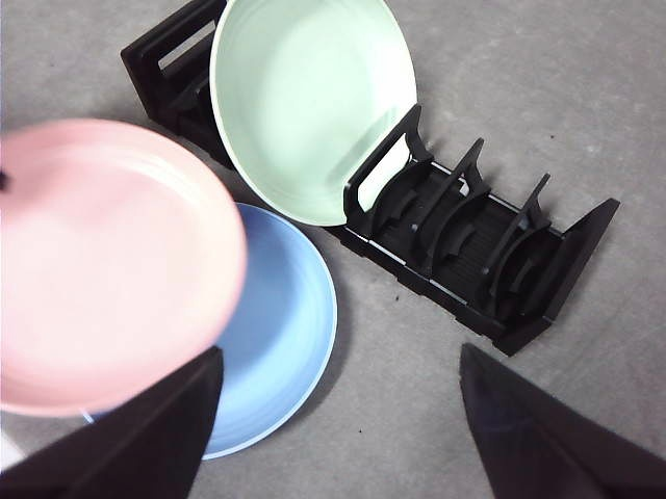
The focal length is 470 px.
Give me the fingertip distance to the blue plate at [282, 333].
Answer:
24.8 cm
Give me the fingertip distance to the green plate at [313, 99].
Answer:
30.3 cm
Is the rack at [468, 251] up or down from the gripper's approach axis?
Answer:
down
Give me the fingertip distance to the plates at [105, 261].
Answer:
25.9 cm
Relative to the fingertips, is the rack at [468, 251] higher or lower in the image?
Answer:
higher
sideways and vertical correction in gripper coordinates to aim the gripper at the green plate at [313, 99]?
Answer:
left 2.3 cm, then up 4.7 cm
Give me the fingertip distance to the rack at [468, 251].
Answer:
29.9 cm
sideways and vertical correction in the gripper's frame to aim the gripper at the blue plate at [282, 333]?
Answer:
left 4.6 cm, then down 12.1 cm
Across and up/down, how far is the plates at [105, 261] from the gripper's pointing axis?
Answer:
left 16.2 cm, then down 5.4 cm
